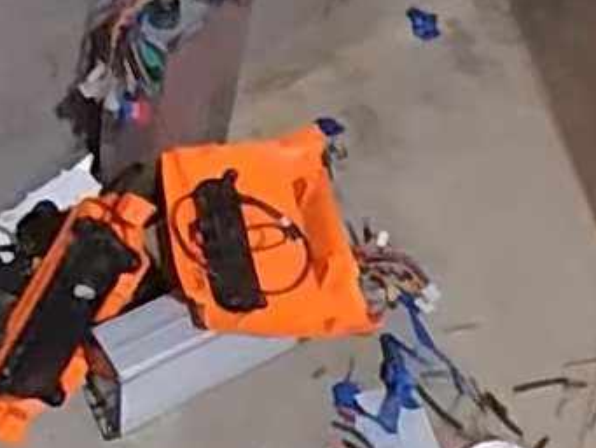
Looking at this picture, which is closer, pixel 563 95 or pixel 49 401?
pixel 49 401

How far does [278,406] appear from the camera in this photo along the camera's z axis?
111.1cm

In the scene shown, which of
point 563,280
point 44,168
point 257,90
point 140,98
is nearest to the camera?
point 140,98

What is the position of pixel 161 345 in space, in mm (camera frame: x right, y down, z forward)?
(-130, 116, 1014)

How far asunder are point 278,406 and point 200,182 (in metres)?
0.24

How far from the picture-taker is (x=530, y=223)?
128.5cm

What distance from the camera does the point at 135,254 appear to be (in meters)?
1.05

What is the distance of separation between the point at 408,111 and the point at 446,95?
0.12 m

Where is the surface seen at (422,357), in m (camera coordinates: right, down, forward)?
(0.133, 0.145, 1.181)

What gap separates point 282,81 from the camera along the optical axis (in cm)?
147.4

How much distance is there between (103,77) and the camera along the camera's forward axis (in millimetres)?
965

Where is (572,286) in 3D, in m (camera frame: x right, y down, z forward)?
(0.306, 0.069, 1.243)

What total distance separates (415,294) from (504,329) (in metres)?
0.11

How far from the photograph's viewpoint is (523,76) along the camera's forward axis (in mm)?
1464

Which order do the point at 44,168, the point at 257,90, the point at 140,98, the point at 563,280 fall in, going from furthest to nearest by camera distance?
the point at 257,90 > the point at 563,280 > the point at 44,168 > the point at 140,98

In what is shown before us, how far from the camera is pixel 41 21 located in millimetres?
1028

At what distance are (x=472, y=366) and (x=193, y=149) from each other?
15.21 inches

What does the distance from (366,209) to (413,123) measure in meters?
0.14

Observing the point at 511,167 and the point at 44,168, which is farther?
the point at 511,167

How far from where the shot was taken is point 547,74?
1.48 meters

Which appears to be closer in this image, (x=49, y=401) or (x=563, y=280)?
(x=49, y=401)

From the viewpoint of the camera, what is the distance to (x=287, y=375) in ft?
3.72

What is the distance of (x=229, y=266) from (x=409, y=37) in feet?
1.99
